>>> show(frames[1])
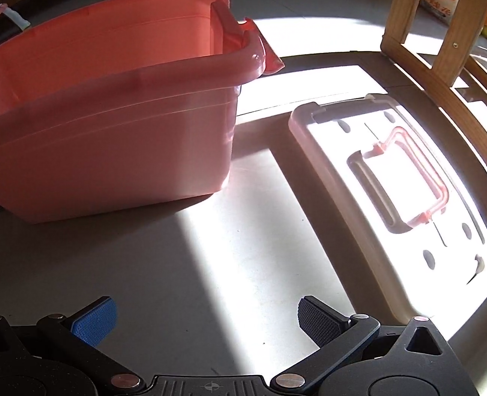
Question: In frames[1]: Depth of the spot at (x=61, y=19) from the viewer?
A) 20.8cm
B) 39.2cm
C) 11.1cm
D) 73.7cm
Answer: A

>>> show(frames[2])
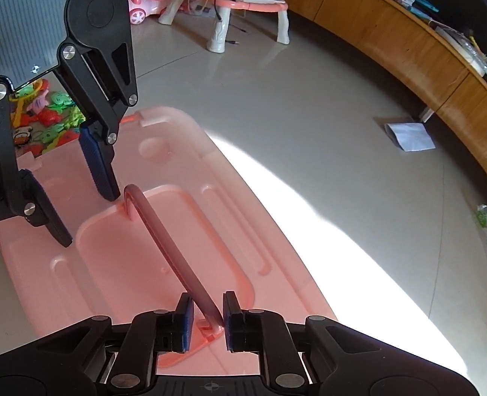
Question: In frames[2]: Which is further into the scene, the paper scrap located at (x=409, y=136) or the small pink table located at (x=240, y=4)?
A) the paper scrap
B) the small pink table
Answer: A

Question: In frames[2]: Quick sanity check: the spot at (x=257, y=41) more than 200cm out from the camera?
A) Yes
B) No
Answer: B

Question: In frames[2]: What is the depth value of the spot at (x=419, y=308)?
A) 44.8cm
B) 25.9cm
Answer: A

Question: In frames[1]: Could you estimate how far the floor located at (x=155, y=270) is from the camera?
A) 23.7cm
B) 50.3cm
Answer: A

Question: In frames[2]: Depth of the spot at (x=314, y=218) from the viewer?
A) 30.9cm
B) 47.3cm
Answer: B

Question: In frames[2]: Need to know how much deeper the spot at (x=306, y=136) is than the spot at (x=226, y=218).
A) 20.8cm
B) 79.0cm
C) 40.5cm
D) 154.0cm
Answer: C

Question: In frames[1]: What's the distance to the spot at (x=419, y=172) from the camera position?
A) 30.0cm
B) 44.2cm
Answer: A

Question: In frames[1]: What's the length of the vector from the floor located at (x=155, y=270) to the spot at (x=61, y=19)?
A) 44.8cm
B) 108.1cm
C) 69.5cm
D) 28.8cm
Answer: D

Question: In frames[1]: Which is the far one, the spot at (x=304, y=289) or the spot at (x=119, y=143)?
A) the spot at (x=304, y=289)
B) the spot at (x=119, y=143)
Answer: A

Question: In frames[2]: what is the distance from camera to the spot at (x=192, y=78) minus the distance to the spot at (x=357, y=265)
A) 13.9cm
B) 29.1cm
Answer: A

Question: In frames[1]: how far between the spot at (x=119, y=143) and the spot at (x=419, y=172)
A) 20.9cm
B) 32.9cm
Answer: B

